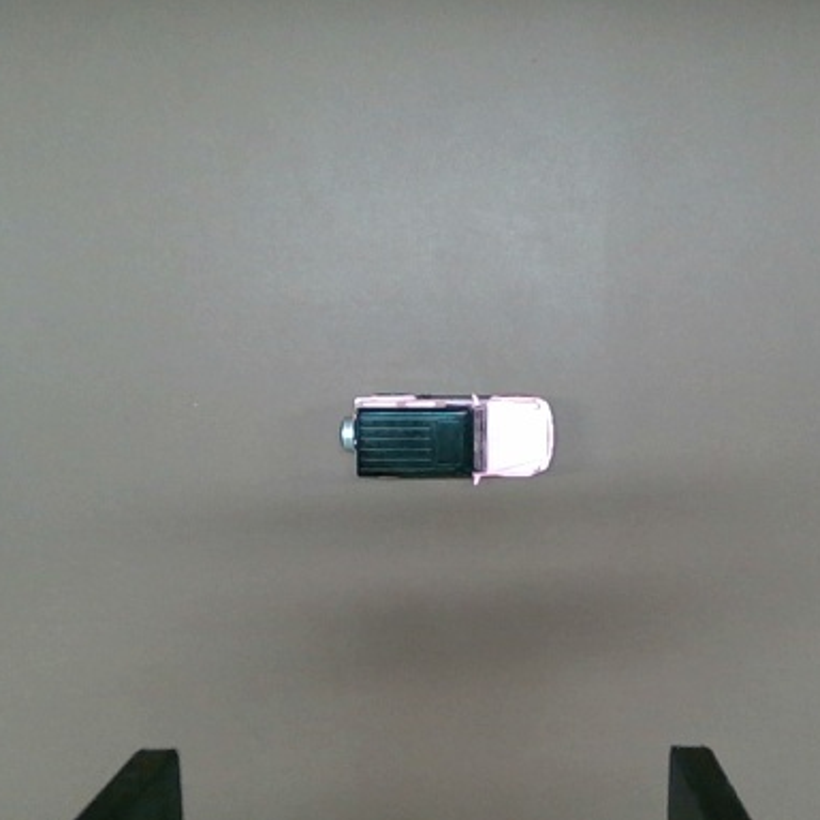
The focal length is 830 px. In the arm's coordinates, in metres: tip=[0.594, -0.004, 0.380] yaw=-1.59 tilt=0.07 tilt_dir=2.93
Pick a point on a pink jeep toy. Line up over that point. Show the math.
Pink jeep toy: pixel (451, 436)
Where the gripper would land: (469, 464)
Offset right in the picture ~ -0.011 m
Offset up in the picture ~ 0.018 m
Picture right, in the arm's axes = (cos(yaw), sin(yaw)) = (cos(-1.59), sin(-1.59)) = (-0.019, -1.000)
Picture up, in the arm's axes = (-sin(yaw), cos(yaw)) = (1.000, -0.019)
Move = offset right * picture right + offset up * picture up = -0.011 * (-0.019, -1.000) + 0.018 * (1.000, -0.019) = (0.018, 0.011) m
New position = tip + move = (0.594, -0.004) + (0.018, 0.011) = (0.612, 0.007) m
Length of the move = sqrt(0.018**2 + 0.011**2) = 0.021 m
Lined up to begin with (within 0.02 m)? 0.021 >= 0.02, so no
